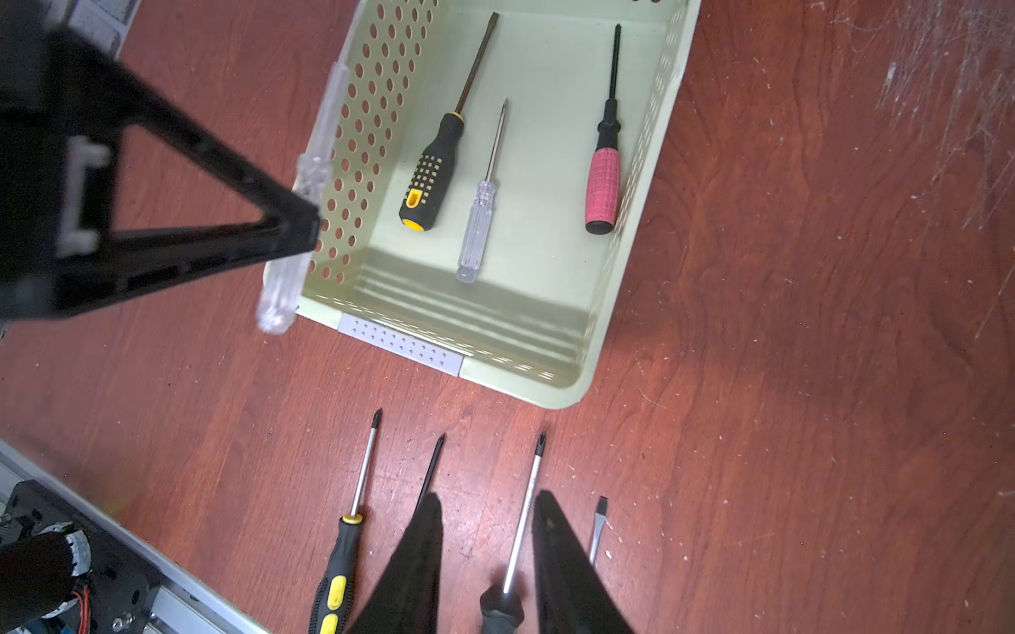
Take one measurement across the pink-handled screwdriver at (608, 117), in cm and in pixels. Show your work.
Real span ≈ 16.4 cm
Edge pixels: (599, 234), (615, 28)
Span in pixels = √((615 - 599)² + (234 - 28)²) = 207 px
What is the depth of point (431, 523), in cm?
8.1
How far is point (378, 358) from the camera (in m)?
0.29
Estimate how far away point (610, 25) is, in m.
0.28
